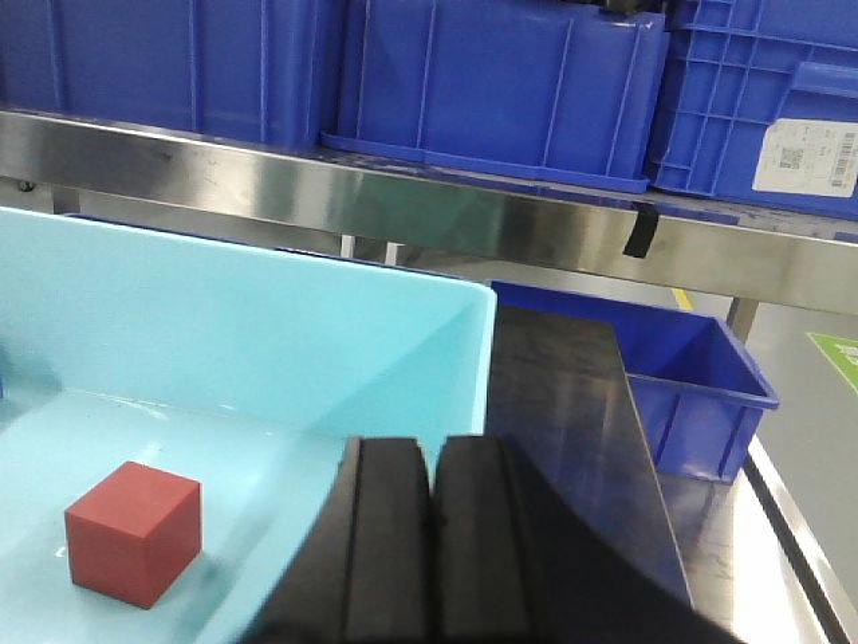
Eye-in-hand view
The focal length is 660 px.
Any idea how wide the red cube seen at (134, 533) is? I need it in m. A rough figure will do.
0.06m
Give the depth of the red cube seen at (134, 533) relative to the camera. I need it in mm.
235mm
